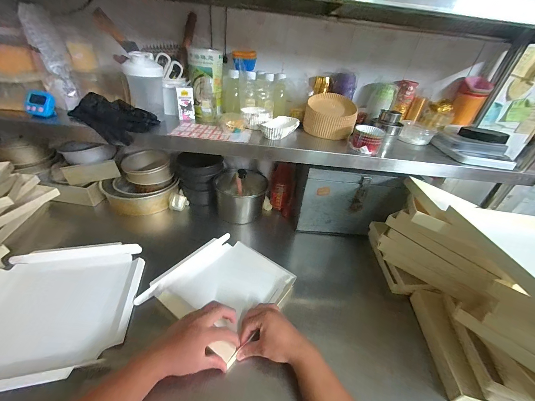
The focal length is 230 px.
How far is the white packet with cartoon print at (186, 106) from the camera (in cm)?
67.2
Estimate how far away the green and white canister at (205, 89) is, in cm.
67.9
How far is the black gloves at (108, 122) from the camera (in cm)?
61.4
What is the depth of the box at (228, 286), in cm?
58.4
